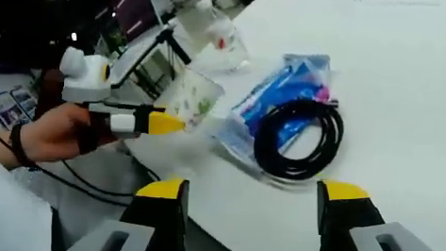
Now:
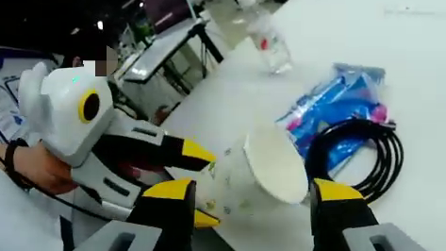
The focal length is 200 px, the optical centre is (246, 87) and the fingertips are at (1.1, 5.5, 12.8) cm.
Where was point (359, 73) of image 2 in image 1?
[302, 60]
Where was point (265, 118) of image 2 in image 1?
[223, 107]
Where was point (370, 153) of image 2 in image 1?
[315, 130]
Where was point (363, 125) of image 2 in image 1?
[307, 104]
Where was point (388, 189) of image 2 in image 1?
[332, 160]
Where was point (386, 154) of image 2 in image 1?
[329, 129]
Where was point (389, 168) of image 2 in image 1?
[333, 142]
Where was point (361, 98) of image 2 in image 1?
[306, 82]
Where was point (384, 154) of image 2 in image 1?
[327, 129]
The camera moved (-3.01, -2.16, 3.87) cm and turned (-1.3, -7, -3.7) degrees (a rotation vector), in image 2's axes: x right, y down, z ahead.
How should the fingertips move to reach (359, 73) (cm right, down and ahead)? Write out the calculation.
Match in image 1: (302, 60)
Lens distortion: too large to triangulate
Estimated depth ≈ 24.9 cm
Right of the camera ≈ 15.8 cm
Down from the camera ≈ -2.0 cm
Offset = (right, down, depth) - fingertips = (15.8, -2.0, 24.9) - (1.1, 5.5, 12.8) = (14.7, -7.5, 12.1) cm
Between the fingers? no
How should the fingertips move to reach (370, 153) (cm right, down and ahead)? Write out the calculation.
Match in image 1: (315, 130)
Lens distortion: too large to triangulate
Estimated depth ≈ 20.0 cm
Right of the camera ≈ 14.9 cm
Down from the camera ≈ 8.0 cm
Offset = (right, down, depth) - fingertips = (14.9, 8.0, 20.0) - (1.1, 5.5, 12.8) = (13.8, 2.5, 7.2) cm
Between the fingers? no
